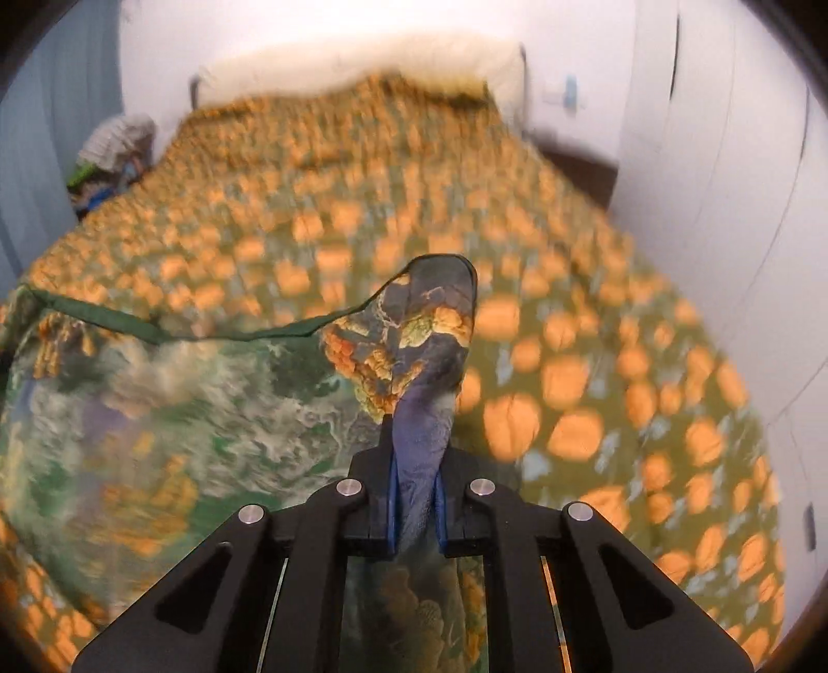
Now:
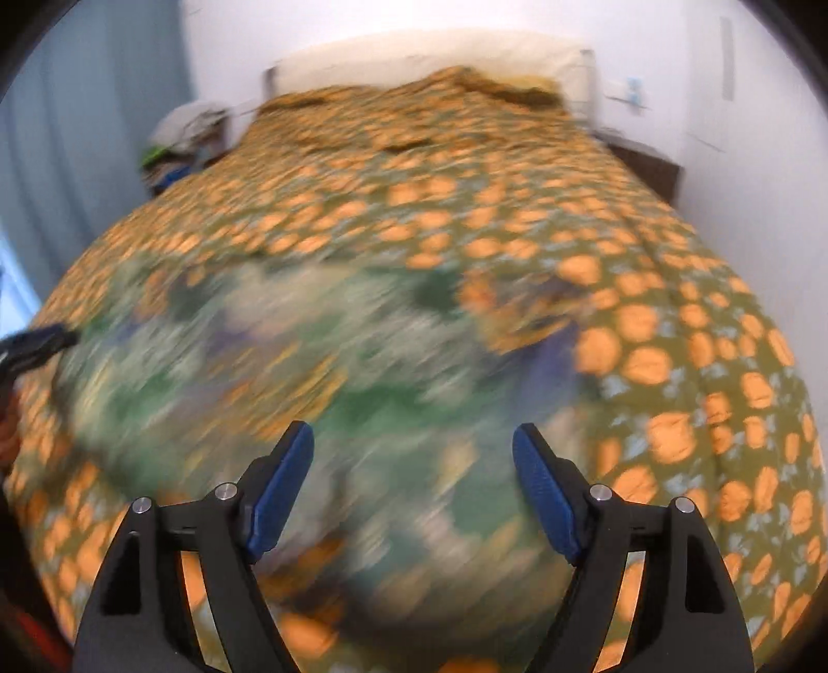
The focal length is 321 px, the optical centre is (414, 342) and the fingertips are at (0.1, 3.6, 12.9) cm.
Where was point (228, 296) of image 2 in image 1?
[110, 376]
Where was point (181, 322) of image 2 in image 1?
[63, 395]
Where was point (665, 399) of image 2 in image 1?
[595, 475]
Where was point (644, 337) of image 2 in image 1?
[572, 402]
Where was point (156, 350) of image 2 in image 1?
[49, 427]
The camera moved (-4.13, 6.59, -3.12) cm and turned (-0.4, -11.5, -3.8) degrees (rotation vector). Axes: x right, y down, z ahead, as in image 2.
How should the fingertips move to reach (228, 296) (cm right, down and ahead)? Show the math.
Match in image 1: (110, 376)
Lens distortion: too large to triangulate
Depth: about 25.9 cm
Right of the camera: about -17.2 cm
Down from the camera: about -4.2 cm
Offset = (right, down, depth) - fingertips = (-17.2, -4.2, 25.9) - (0.1, 3.6, 12.9) = (-17.3, -7.8, 13.0) cm
Between the fingers? no
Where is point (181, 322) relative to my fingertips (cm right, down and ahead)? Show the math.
Match in image 1: (63, 395)
Lens distortion: too large to triangulate
Depth: about 24.9 cm
Right of the camera: about -22.5 cm
Down from the camera: about -1.9 cm
Offset = (right, down, depth) - fingertips = (-22.5, -1.9, 24.9) - (0.1, 3.6, 12.9) = (-22.6, -5.5, 12.0) cm
Between the fingers? no
